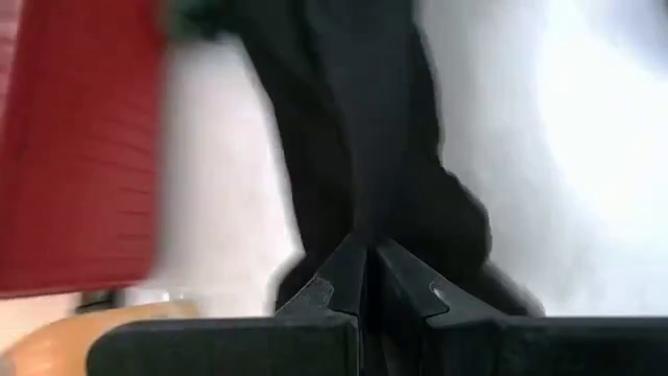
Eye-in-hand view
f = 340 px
the surface at 535,299 camera depth (centimetres): 28.7
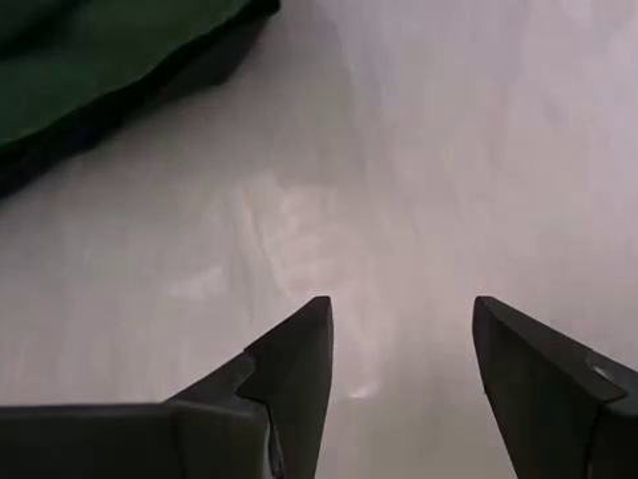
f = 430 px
the surface at 356,184 camera depth (centimetres): 18.9
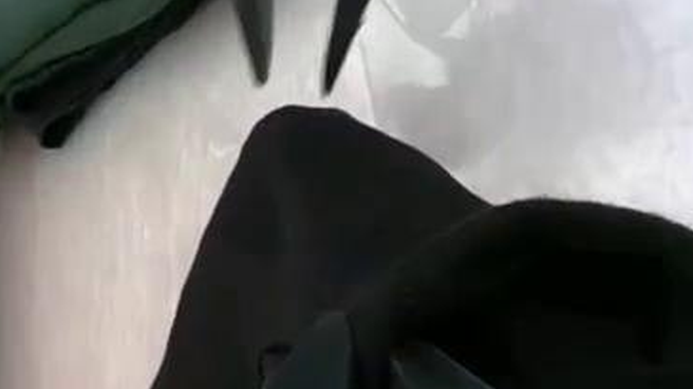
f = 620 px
the surface at 92,209 camera depth (centimetres): 44.4
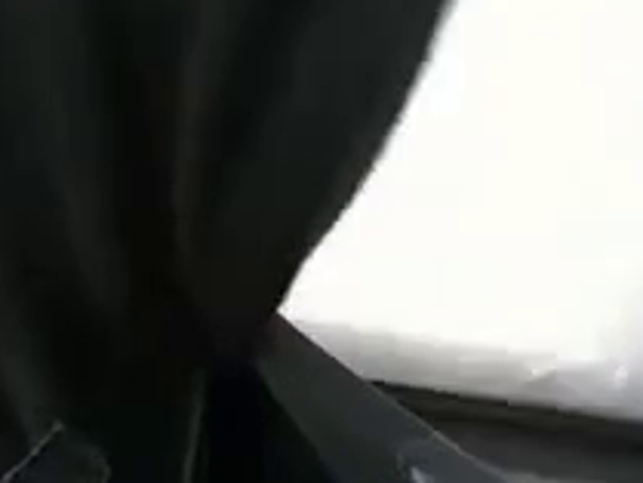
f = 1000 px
the surface at 179,330 camera depth (centimetres): 9.7
